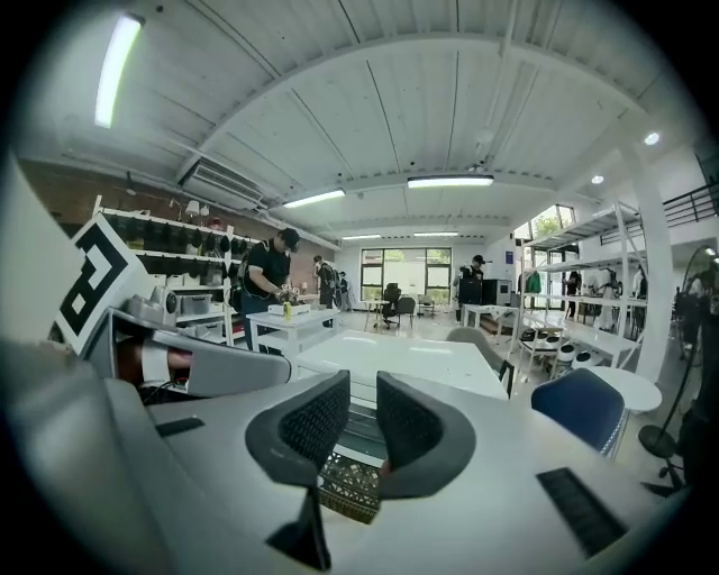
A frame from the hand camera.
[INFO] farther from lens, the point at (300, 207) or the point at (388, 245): The point at (388, 245).
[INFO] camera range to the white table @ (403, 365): 0.3 meters.
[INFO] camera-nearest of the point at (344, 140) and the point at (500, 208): The point at (344, 140).
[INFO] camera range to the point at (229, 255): 2.3 meters.
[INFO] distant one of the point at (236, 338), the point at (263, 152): The point at (236, 338).
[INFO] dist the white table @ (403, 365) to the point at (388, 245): 4.8 meters.
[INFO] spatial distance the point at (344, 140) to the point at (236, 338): 3.5 meters.
